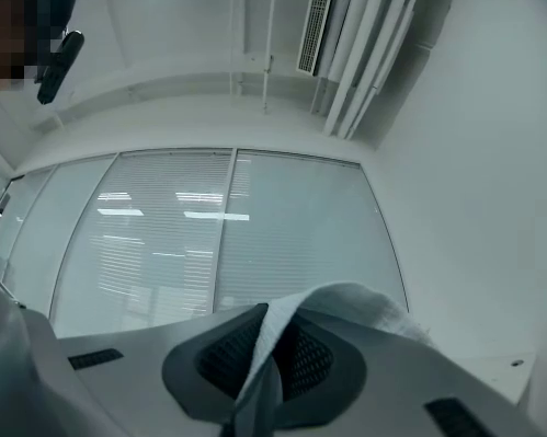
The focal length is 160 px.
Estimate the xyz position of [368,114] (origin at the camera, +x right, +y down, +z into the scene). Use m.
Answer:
(1.112, -1.214, 1.606)

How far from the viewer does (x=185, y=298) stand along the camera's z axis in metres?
0.697

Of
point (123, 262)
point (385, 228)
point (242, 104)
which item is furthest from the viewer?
point (242, 104)

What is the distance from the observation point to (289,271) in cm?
82.9

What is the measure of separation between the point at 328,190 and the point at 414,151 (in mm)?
791

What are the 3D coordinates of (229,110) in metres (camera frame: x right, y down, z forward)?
(-0.478, -1.195, 1.611)

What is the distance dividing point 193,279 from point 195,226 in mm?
303

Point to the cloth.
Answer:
(354, 302)

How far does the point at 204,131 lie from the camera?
4.456ft

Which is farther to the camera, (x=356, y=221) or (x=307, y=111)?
(x=307, y=111)

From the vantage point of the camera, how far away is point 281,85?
1769mm

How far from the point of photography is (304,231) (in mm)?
961

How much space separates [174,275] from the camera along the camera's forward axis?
741 mm

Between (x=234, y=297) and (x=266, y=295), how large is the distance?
156 millimetres

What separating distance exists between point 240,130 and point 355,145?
1.156 meters

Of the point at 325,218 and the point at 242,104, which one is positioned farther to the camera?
the point at 242,104

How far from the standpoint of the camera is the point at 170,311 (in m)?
0.652

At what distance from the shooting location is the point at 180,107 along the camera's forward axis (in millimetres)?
1585
